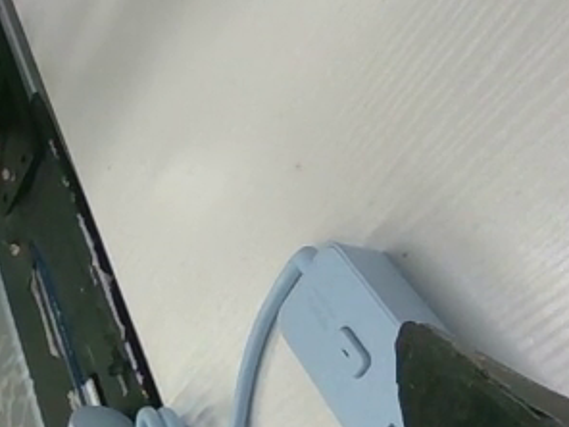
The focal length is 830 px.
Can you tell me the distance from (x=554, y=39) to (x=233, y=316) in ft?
0.611

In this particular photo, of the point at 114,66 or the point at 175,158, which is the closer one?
the point at 175,158

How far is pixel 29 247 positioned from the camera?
55.8 cm

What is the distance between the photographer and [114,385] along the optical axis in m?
0.464

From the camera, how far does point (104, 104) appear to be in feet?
1.640

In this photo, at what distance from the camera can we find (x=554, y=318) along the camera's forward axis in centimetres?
26.9

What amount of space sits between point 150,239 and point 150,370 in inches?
2.79

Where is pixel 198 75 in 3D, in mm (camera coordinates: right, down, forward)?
(-45, -70, 425)

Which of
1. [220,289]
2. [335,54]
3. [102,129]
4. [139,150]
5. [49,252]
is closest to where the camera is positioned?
[335,54]

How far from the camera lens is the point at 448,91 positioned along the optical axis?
0.306 m

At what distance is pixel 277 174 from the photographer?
1.224 ft

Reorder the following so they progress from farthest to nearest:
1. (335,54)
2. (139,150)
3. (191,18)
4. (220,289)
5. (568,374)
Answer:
(139,150) → (191,18) → (220,289) → (335,54) → (568,374)

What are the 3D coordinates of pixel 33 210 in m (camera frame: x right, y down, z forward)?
(-0.175, -0.002, 0.560)

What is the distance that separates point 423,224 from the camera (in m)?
0.310

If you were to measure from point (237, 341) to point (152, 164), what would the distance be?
119 mm

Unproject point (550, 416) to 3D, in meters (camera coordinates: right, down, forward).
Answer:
(0.031, 0.024, 0.103)

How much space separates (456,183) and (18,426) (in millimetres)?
387

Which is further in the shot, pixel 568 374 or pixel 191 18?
pixel 191 18

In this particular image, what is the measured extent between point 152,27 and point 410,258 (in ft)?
0.735

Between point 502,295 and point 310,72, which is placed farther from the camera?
point 310,72

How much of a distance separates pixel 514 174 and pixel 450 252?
3.5 cm

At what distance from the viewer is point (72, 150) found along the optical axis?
0.530 meters

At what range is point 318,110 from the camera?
35.6cm
